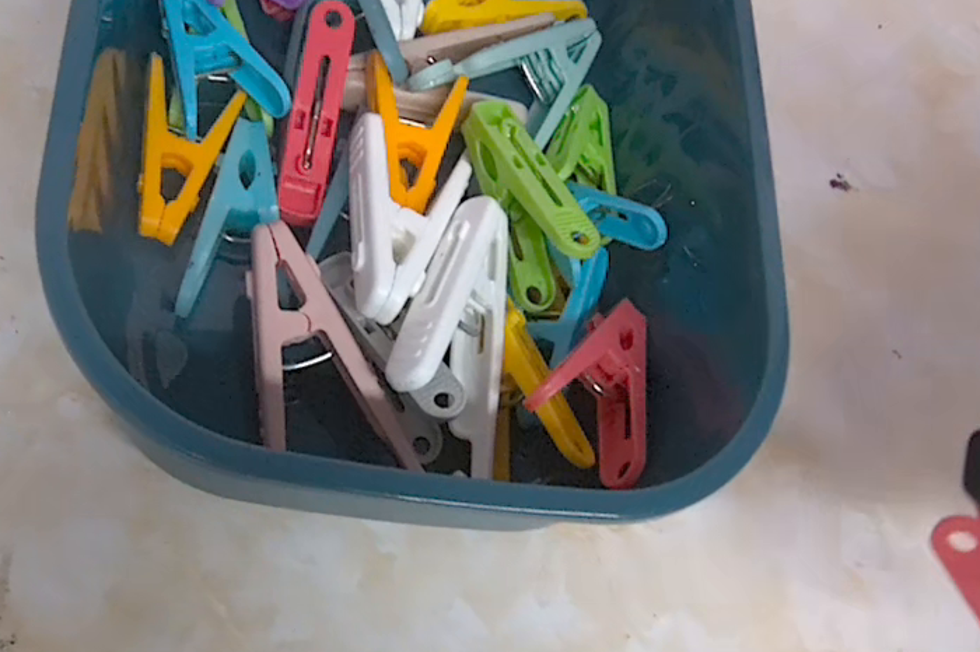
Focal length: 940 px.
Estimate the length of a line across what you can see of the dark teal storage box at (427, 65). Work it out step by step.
Actual span ≈ 15.9 cm
Edge pixels: (71, 8), (765, 119)
Span in the image = √((765 − 71)² + (119 − 8)²) = 703 px
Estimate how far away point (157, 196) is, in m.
0.24
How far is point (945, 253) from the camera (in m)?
0.32
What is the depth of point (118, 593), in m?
0.22
